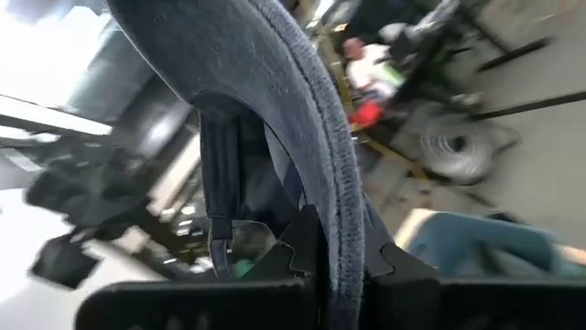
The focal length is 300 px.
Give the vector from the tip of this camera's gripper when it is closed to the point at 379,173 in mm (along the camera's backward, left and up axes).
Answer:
(-3601, -1001, -86)

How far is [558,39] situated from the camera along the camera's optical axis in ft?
7.624

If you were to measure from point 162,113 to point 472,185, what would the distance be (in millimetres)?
3053

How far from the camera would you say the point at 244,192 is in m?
0.171

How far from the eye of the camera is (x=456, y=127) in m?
1.951

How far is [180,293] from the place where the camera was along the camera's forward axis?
1.35 inches

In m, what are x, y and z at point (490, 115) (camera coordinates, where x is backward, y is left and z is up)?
(-2.452, -1.597, 0.411)

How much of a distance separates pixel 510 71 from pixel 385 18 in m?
1.432

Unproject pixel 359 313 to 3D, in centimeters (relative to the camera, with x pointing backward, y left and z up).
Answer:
(-6.1, -1.3, -3.1)

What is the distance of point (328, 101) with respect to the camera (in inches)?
2.65

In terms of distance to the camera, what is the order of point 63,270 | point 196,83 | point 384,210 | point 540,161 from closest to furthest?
point 196,83 → point 63,270 → point 540,161 → point 384,210

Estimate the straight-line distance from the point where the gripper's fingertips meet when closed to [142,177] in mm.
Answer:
336

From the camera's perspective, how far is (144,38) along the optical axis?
13.0 cm

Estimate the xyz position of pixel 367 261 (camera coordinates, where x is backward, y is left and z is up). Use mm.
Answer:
(-64, -15, -21)

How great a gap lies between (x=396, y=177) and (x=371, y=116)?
3.660ft

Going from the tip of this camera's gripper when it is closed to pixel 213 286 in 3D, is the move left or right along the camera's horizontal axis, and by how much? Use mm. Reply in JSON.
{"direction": "left", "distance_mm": 20}

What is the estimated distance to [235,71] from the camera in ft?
0.397

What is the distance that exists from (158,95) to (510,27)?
3.882 m

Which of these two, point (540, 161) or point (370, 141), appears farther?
point (370, 141)

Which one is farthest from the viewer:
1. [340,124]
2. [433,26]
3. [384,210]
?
[384,210]

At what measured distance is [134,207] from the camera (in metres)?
0.356

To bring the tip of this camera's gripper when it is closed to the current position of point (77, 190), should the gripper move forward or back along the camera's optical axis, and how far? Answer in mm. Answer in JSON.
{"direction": "forward", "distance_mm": 237}

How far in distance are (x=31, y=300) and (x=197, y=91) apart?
11.799 ft

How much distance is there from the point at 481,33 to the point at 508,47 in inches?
13.35

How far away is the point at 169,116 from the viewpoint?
10.793ft

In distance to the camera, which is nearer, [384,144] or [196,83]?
[196,83]
